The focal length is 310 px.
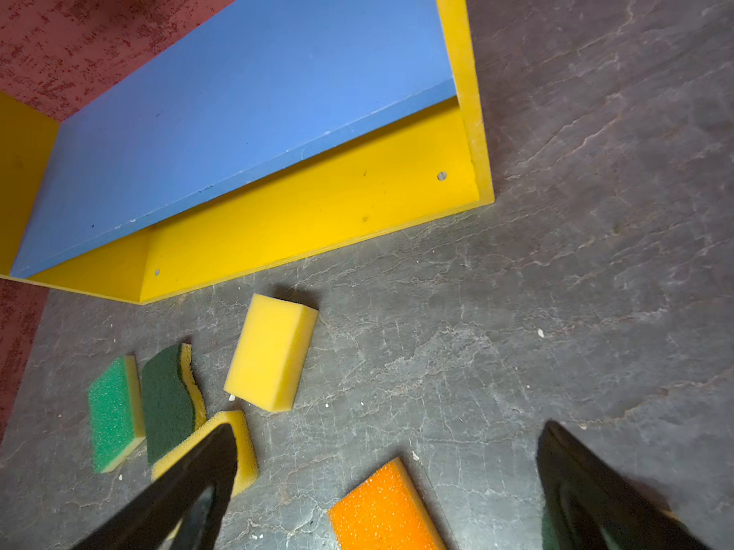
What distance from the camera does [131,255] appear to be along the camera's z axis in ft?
1.54

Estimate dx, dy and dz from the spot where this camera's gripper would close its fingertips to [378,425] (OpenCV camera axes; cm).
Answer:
(0.6, 7.6, 18.3)

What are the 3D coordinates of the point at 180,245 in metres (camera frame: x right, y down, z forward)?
(-0.266, -0.039, 0.459)

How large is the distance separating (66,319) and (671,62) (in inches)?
34.85

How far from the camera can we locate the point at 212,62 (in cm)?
28.8

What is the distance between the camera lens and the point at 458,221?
29.5 cm

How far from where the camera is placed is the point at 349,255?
1.120 feet

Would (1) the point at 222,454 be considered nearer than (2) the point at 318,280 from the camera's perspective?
Yes

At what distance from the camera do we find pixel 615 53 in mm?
270

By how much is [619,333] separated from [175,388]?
0.44 metres

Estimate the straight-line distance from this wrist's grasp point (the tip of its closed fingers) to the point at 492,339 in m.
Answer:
0.19

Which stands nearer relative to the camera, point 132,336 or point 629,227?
point 629,227

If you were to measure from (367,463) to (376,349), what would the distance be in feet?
0.30

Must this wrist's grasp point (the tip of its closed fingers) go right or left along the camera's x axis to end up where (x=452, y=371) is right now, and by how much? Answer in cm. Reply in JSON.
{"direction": "right", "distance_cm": 6.8}

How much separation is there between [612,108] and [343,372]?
0.33 meters

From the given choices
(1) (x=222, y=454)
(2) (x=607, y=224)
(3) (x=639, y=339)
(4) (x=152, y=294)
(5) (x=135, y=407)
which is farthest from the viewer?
(4) (x=152, y=294)

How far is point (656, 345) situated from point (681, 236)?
0.08m

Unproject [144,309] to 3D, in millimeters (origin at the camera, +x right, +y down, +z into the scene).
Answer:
(-329, 48, 478)

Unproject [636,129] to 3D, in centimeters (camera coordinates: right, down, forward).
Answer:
(22.7, -11.4, 24.6)

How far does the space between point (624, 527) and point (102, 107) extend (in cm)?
53.6

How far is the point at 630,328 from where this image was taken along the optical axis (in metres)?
0.22

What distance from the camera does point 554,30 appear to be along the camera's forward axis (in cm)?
30.3

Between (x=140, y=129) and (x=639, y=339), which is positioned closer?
(x=639, y=339)

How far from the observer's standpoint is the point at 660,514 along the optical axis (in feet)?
0.20

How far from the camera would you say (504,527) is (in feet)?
0.72

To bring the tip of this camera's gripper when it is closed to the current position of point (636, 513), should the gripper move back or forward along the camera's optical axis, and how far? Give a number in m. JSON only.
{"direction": "back", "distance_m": 0.036}

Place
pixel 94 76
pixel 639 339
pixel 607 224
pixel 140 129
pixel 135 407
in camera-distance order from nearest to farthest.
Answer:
1. pixel 639 339
2. pixel 607 224
3. pixel 140 129
4. pixel 135 407
5. pixel 94 76
